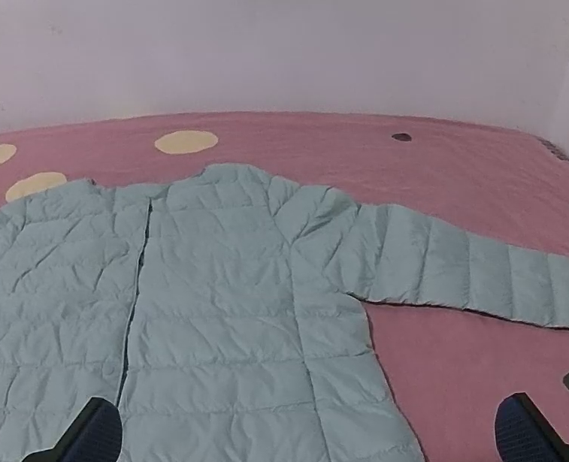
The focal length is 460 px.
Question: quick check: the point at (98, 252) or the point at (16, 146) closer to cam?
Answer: the point at (98, 252)

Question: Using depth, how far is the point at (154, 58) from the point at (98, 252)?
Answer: 526 millimetres

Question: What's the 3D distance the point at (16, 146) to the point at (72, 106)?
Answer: 153 millimetres

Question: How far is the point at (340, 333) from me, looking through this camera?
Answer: 401 millimetres

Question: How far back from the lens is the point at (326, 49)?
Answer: 874 millimetres

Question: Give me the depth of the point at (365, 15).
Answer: 841 millimetres

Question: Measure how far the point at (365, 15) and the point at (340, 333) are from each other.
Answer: 692 millimetres

